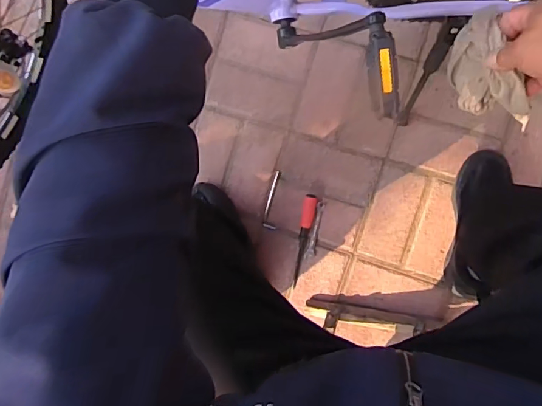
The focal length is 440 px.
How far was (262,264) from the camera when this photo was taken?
927 millimetres

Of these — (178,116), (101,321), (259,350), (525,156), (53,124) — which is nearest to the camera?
(101,321)

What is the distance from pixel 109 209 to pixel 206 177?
679mm

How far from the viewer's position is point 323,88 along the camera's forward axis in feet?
2.918

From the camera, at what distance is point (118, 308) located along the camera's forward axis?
25.1 centimetres

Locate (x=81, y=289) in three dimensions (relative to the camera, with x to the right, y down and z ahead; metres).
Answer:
(-0.106, 0.048, 0.248)

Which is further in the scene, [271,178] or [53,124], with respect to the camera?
[271,178]

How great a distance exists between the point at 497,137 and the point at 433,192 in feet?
0.512

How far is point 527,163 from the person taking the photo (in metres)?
0.831

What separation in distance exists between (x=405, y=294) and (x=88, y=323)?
0.746 m

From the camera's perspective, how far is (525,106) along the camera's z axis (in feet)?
1.643

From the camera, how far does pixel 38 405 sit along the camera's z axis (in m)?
0.222

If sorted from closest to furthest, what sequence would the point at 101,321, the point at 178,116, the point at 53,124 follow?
the point at 101,321 → the point at 53,124 → the point at 178,116

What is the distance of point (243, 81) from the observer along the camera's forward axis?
917 millimetres

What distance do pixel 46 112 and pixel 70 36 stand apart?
0.164ft

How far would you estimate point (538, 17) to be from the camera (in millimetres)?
422

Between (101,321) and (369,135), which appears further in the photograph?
(369,135)

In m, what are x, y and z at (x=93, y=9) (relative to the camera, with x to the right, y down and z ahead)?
(-0.110, -0.121, 0.275)

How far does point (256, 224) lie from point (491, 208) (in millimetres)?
451

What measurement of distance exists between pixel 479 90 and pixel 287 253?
50.7 centimetres

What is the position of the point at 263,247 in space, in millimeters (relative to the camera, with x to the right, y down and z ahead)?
(-16, 92, 922)

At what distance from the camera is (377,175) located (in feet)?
2.914

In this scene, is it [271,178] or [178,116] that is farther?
[271,178]
